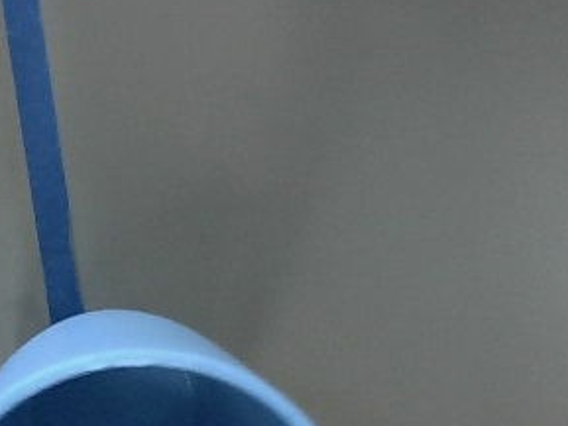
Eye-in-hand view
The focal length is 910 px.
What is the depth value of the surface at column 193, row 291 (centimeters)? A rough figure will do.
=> 26 centimeters.
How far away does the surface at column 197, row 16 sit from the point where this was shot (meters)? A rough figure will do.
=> 0.26 meters.
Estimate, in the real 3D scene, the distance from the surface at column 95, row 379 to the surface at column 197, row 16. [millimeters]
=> 106 millimeters.
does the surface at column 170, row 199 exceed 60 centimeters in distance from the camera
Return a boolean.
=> False
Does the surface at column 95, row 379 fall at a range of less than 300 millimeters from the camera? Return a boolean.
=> True
